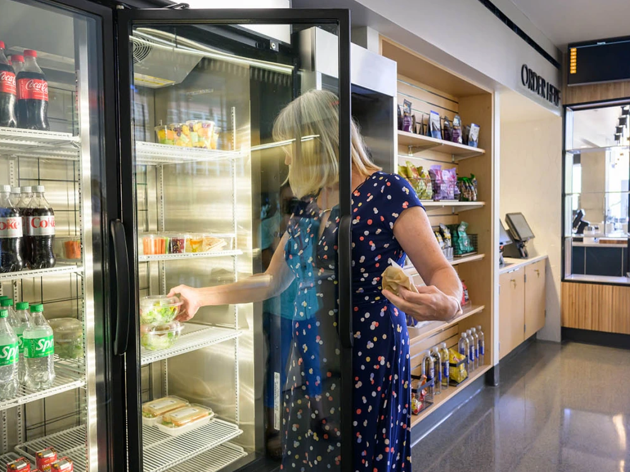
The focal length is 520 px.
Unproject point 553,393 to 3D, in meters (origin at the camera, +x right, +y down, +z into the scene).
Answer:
(1.92, 1.27, 4.19)

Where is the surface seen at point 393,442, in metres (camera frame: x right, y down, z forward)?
(0.26, 0.68, 1.72)

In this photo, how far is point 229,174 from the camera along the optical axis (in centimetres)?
174

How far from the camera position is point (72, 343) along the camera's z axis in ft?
5.88

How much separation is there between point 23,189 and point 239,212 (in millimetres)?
672

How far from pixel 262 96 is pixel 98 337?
0.91 m

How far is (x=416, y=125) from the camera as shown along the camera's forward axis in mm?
3765

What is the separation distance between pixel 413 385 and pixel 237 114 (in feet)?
8.15

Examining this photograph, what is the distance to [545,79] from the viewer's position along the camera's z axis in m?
5.34

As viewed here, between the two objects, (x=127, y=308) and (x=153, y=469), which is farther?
(x=153, y=469)

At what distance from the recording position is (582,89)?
5.79 m

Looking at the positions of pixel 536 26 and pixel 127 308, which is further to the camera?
pixel 536 26

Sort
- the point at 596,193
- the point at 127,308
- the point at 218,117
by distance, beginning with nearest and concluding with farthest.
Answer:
the point at 127,308 < the point at 218,117 < the point at 596,193

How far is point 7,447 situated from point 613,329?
577 centimetres

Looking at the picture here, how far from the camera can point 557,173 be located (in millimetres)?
5934

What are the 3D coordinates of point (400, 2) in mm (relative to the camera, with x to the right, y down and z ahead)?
(458, -1250, 2775)

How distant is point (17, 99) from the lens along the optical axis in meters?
1.56

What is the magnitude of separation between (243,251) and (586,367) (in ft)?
14.4

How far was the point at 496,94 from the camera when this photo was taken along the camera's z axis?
4453 millimetres

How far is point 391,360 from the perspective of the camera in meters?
1.67

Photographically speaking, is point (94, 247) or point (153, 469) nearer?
point (94, 247)

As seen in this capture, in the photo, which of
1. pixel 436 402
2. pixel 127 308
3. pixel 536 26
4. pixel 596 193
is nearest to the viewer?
pixel 127 308

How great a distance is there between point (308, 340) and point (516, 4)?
12.9 ft
